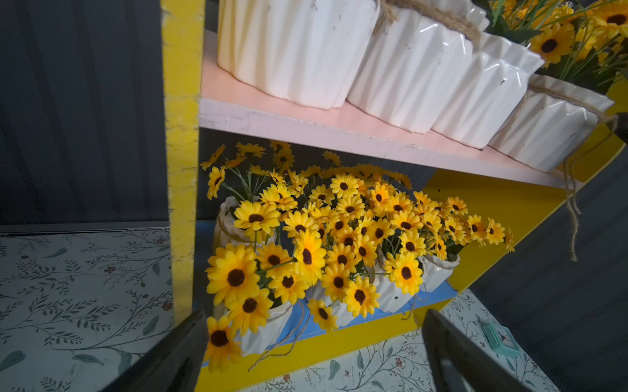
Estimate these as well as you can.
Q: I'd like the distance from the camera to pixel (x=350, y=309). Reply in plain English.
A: From where the picture was taken, pixel (x=350, y=309) is about 8.7in away.
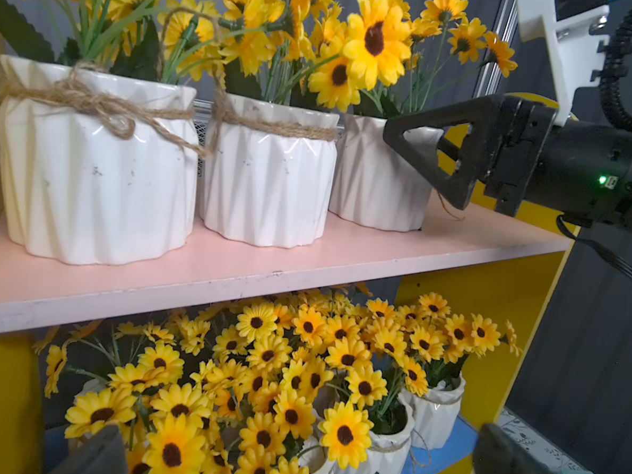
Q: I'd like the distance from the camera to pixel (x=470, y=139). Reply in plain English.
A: From where the picture was taken, pixel (x=470, y=139) is about 9.0in away.
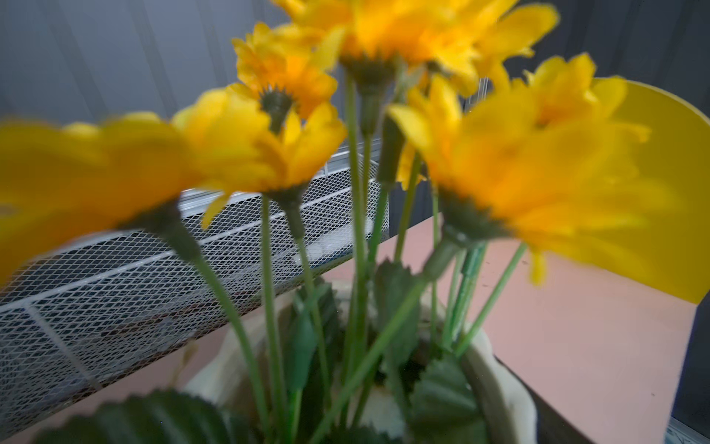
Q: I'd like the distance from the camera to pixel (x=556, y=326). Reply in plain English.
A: From where the picture was taken, pixel (x=556, y=326) is about 8.0in away.
